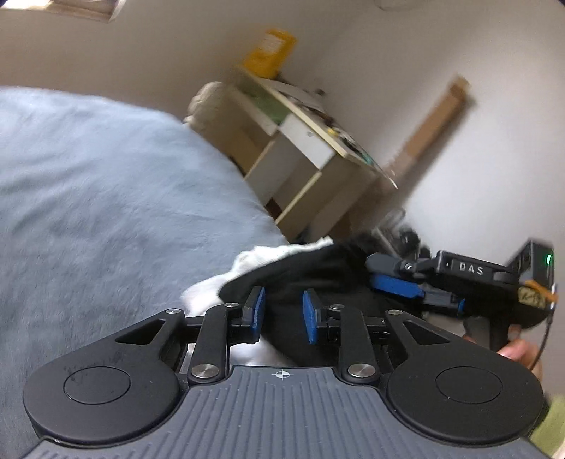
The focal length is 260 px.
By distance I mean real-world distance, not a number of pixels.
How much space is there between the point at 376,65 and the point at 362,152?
0.592 m

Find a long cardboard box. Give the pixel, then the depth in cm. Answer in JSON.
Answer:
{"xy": [434, 120], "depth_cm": 99.8}

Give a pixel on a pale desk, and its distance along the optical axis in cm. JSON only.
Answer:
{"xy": [311, 148], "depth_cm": 92.8}

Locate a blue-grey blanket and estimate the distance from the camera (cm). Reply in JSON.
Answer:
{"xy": [106, 212], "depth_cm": 28.1}

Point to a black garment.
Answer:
[318, 279]

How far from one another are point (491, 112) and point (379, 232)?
84.0 centimetres

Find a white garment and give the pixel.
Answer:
[261,258]

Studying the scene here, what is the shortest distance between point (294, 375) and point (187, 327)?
48 mm

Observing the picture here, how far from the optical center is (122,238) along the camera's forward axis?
10.91 inches

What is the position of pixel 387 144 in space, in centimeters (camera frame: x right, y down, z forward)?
(49.8, -44.4, 116.9)

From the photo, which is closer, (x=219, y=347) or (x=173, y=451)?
(x=173, y=451)

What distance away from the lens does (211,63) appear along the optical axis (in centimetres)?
100.6

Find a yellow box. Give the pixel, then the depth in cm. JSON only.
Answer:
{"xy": [270, 53], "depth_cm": 97.9}

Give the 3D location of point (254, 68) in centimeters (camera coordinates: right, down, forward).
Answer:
(-13.9, -76.3, 103.1)

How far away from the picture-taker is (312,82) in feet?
4.391

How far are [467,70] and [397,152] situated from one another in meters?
0.627

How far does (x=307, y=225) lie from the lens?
4.251ft

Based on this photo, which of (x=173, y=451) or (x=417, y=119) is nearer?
(x=173, y=451)

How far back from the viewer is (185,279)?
303mm

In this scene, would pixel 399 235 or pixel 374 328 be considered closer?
pixel 374 328

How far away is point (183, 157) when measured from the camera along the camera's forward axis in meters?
0.481

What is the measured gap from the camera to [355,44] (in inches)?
47.16

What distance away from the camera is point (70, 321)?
6.82 inches
